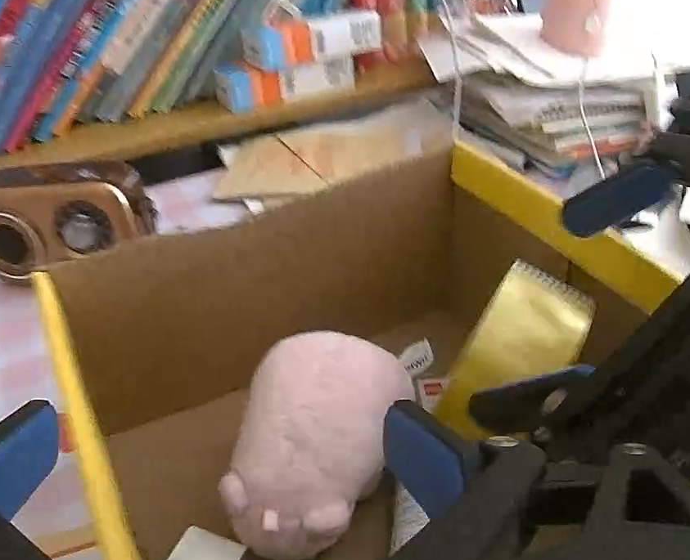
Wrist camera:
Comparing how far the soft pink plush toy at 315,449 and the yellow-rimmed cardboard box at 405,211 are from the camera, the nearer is the soft pink plush toy.
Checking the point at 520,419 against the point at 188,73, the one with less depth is the point at 520,419.
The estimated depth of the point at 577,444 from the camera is 14.0 centimetres.
